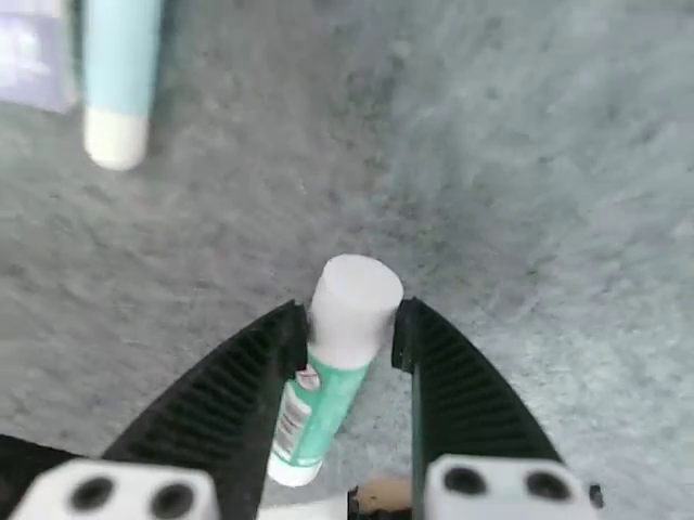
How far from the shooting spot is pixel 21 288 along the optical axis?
0.420ft

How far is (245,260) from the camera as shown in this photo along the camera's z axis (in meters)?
0.120

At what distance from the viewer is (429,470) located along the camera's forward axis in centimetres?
7.8

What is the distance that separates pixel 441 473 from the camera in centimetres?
7.5

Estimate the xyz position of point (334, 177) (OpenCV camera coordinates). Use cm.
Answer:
(-0.1, -1.7, 10.6)

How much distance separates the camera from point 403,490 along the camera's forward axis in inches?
7.24

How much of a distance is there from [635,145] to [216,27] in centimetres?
8.4

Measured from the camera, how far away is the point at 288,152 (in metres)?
0.102

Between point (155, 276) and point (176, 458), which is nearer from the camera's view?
point (176, 458)

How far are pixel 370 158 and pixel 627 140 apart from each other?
51 mm

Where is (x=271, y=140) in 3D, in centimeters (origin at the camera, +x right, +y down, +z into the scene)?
(-1.4, -2.3, 10.1)

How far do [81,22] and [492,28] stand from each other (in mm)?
71

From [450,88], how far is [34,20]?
0.071 metres

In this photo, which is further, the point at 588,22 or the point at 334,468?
the point at 334,468

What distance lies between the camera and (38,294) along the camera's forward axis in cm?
12.9

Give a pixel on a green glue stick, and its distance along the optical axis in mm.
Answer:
[326, 402], 140 mm

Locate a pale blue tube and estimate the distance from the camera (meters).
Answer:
(117,65), 0.082 meters

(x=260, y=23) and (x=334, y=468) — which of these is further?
(x=334, y=468)

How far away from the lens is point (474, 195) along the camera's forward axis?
0.354 ft
